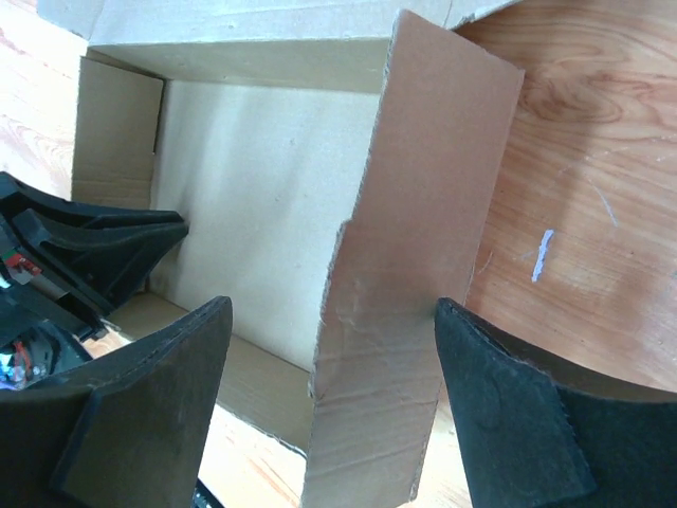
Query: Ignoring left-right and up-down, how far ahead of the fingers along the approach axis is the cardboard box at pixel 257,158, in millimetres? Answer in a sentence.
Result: The approach depth from the fingertips to the cardboard box at pixel 257,158 is about 151 mm.
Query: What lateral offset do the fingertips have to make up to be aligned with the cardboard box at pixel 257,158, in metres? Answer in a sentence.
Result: Laterally, the cardboard box at pixel 257,158 lies away from the gripper tips by 0.047 m left.
